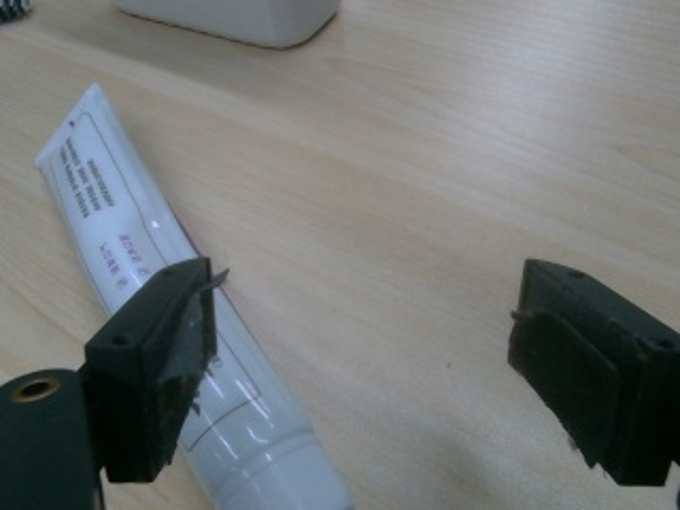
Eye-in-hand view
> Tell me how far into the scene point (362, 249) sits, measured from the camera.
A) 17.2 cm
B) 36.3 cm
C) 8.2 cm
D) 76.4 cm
A) 17.2 cm
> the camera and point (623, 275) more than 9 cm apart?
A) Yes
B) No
A) Yes
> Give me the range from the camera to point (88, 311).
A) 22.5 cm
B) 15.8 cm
B) 15.8 cm
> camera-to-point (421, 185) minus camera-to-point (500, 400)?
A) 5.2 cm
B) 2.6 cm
A) 5.2 cm
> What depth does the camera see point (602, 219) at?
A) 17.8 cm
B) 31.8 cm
A) 17.8 cm
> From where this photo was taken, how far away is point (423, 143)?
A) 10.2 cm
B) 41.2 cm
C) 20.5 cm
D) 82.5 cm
C) 20.5 cm
